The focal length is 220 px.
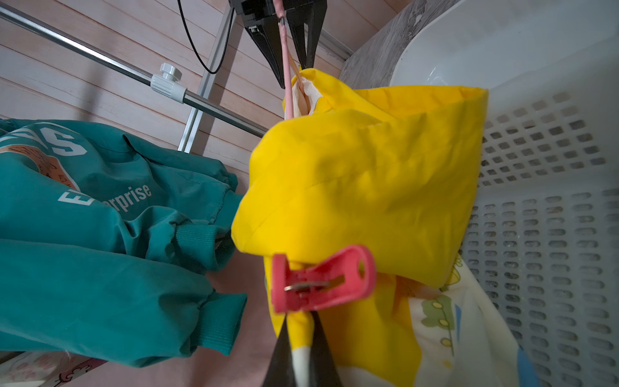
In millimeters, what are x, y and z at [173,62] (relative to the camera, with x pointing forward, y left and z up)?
(599, 361, 353)

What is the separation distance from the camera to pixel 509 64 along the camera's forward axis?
0.863 ft

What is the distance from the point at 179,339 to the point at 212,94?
2.079ft

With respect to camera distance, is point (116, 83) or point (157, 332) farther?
point (116, 83)

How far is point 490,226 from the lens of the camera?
0.765 ft

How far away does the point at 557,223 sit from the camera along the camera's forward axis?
191mm

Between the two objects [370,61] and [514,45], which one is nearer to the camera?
[514,45]

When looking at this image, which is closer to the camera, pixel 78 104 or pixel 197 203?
pixel 197 203

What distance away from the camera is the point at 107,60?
333mm

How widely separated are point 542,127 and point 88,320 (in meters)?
0.357

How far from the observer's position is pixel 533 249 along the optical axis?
0.197 m

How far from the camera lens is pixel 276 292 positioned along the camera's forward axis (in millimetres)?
73

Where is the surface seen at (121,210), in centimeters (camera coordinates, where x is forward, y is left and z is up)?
(31.3, 26.3, -1.7)

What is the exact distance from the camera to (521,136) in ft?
0.581

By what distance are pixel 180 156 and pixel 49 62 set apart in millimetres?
384

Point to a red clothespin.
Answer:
(322, 278)

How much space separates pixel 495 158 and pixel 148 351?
0.330 meters

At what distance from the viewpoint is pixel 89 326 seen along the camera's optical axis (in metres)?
0.149
